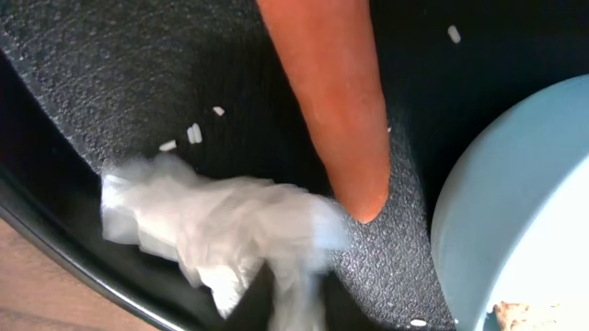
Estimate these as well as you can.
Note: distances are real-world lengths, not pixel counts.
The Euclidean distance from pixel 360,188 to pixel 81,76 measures 87 mm.
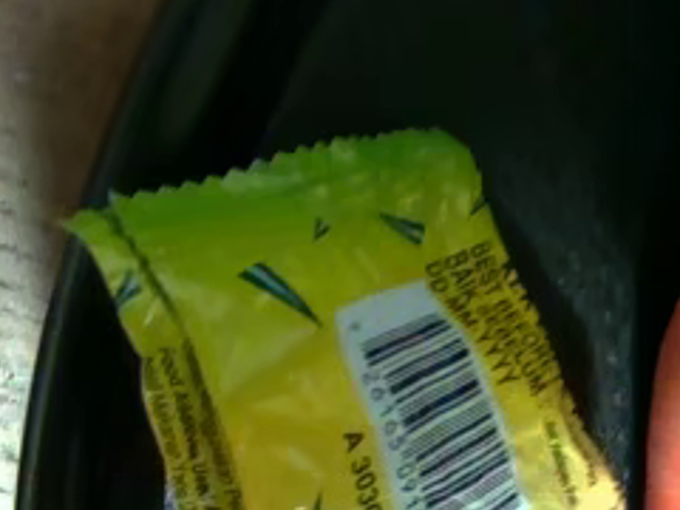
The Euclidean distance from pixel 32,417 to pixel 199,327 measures 36 mm.
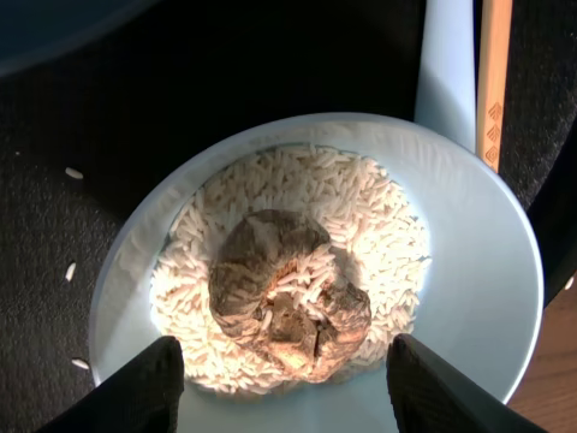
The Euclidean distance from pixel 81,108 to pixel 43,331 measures 81 mm.
